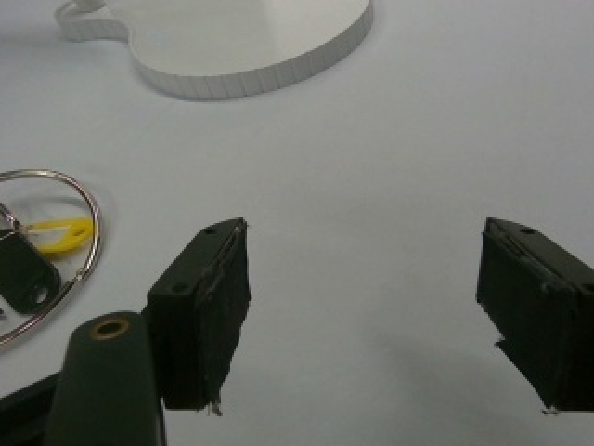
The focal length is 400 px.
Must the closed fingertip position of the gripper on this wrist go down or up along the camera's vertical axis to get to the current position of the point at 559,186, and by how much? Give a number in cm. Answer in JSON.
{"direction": "up", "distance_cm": 2.2}

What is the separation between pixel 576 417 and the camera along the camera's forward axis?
0.112 meters

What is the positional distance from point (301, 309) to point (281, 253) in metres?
0.027

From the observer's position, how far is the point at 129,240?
7.47 inches

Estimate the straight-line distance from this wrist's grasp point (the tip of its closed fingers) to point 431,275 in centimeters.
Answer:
5.2

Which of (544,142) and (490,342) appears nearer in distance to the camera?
(490,342)

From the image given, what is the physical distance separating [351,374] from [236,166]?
0.117 metres

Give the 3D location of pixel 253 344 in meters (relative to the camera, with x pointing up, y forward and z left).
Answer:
(-0.044, 0.147, 0.015)

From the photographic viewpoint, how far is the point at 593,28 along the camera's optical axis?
0.722 feet

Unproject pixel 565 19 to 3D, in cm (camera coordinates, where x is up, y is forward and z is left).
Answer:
(12.3, 23.0, -16.3)

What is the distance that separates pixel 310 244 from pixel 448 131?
0.090 meters

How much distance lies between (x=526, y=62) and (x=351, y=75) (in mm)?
97

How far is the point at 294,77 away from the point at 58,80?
0.576 feet

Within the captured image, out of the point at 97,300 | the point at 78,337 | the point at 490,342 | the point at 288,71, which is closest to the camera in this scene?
the point at 78,337

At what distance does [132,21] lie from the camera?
0.305 metres

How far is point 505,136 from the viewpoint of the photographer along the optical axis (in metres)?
0.183

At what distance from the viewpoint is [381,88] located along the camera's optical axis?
0.731 feet

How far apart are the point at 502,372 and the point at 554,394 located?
0.061 meters

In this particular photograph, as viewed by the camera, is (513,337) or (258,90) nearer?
(513,337)

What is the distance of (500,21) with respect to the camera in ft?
0.792

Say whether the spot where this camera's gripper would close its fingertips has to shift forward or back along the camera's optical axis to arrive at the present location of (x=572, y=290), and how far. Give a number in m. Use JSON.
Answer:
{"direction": "back", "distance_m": 0.047}

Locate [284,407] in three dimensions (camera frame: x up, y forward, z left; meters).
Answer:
(-0.060, 0.132, 0.004)

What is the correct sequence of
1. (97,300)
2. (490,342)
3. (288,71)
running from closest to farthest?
(490,342) → (97,300) → (288,71)

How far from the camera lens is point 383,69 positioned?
233 mm

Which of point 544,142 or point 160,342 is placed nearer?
point 160,342

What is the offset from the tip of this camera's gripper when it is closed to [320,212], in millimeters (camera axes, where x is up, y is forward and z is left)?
(11, 66, 8)

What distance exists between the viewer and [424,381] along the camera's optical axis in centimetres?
12.7
